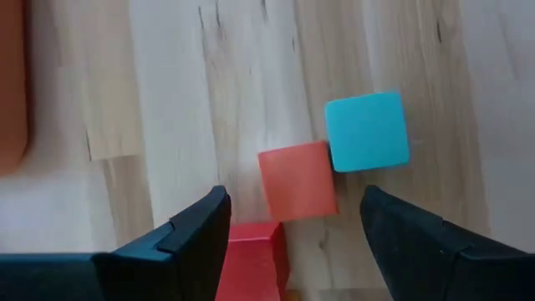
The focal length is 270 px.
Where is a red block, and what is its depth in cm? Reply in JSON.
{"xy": [296, 171], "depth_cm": 11.8}
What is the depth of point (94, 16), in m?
0.168
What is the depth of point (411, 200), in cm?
13.4
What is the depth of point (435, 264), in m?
0.064
